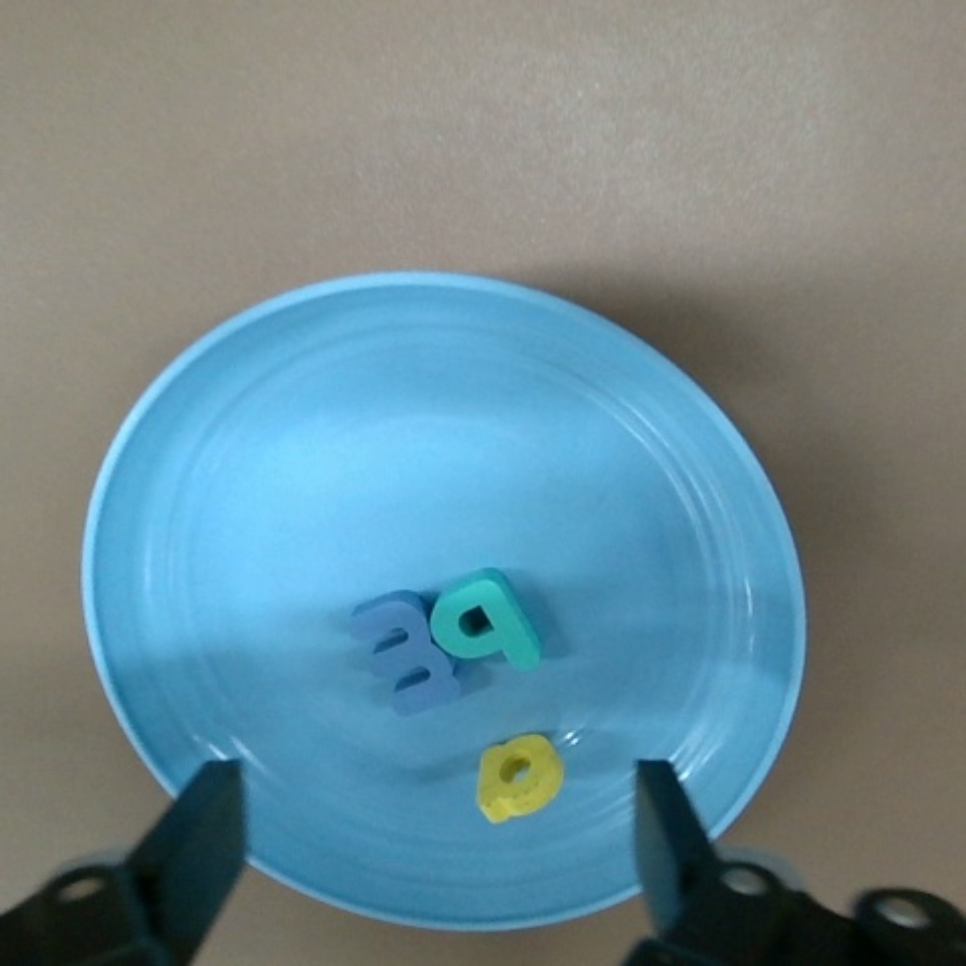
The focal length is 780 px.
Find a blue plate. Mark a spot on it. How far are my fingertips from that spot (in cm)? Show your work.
Where the fingertips would meet: at (440, 786), depth: about 16.4 cm
Blue plate: at (240, 461), depth: about 21.8 cm
Ahead = object depth - fingertip depth = 21.8 - 16.4 = 5.4 cm
Right of the fingertips: about -5.9 cm
Down from the fingertips: about -7.1 cm
Total distance = sqrt(ahead^2 + right^2 + down^2) = sqrt(5.4^2 + (-5.9)^2 + (-7.1)^2) = 10.7 cm
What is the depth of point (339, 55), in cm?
19.0
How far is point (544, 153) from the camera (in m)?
0.192
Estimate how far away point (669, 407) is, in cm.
19.0
